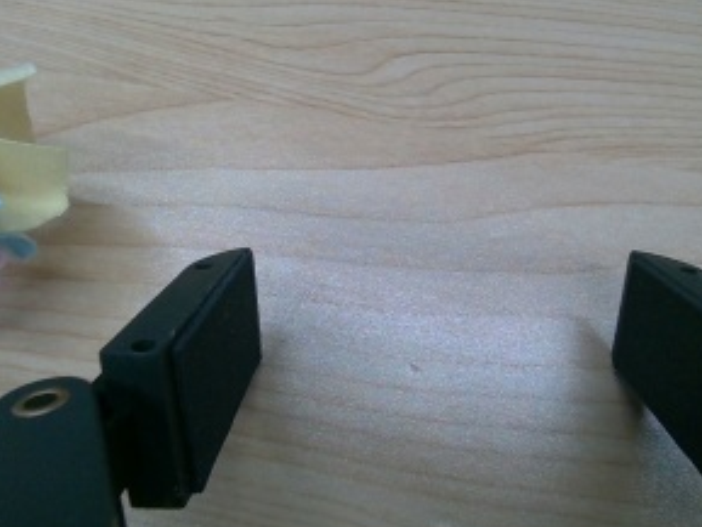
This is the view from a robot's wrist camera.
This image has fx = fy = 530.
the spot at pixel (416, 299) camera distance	107 mm.
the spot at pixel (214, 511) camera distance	91 mm.
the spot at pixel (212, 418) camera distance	72 mm.
